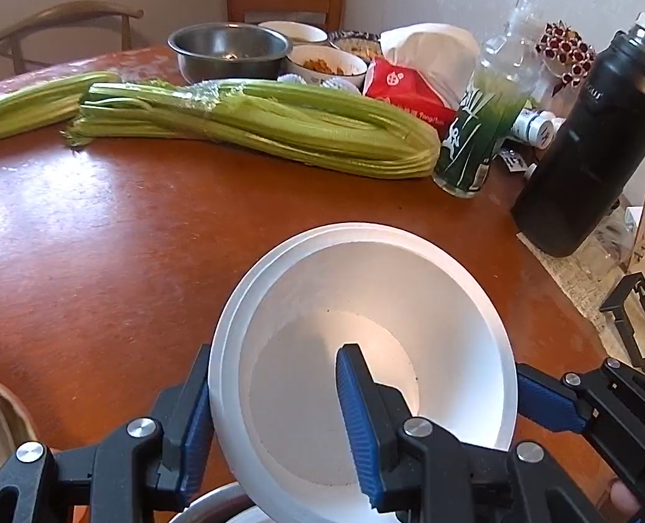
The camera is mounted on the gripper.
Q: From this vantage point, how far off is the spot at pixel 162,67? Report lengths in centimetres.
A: 48.9
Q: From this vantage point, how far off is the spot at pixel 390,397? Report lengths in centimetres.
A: 9.6
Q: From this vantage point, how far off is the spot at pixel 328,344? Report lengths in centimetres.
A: 15.3
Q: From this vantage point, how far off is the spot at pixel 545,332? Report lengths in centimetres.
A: 31.9
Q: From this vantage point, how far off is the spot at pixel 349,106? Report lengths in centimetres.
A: 36.4
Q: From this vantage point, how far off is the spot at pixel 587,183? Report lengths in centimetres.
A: 32.2
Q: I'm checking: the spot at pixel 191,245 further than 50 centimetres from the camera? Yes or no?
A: no
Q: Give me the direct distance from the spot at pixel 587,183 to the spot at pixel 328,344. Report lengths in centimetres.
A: 34.2
